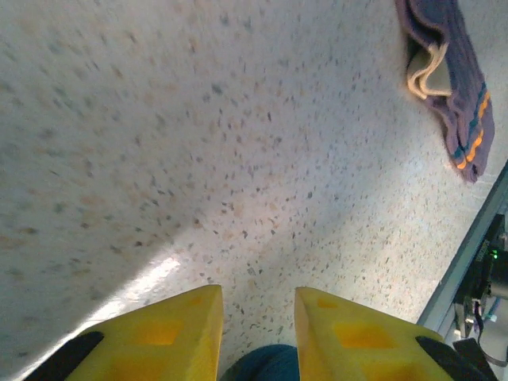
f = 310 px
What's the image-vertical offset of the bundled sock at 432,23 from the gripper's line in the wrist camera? Nudge it 3.1 inches up.
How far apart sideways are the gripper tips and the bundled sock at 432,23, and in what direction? Looks like 4.6 inches right.
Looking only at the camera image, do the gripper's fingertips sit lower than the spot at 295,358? No.
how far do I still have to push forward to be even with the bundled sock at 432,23 6.6 inches.
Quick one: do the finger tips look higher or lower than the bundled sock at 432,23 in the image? The finger tips are lower in the image.
